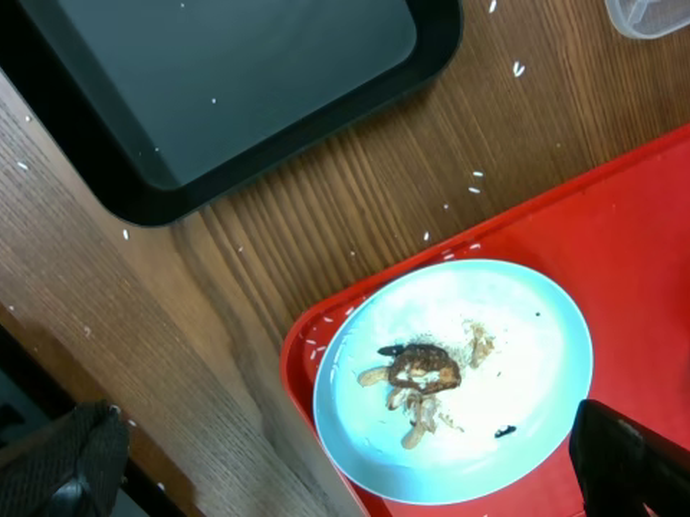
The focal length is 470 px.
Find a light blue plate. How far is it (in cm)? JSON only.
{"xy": [431, 474], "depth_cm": 33.5}
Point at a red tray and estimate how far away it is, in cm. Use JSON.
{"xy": [682, 216], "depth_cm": 30.1}
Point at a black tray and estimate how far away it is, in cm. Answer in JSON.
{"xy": [141, 191], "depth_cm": 24.7}
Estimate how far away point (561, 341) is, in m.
0.31
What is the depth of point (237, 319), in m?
0.29
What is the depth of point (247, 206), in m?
0.27
